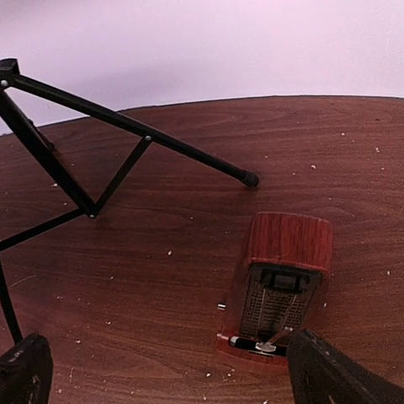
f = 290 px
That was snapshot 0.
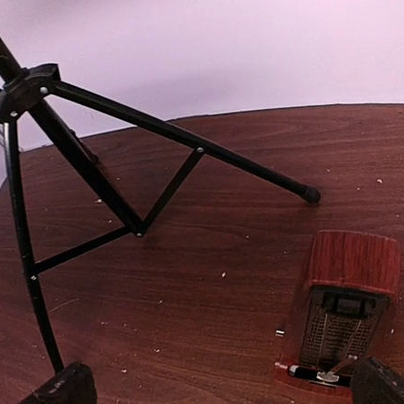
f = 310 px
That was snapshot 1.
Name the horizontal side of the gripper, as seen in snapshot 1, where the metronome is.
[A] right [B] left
[A] right

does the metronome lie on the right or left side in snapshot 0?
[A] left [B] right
[B] right

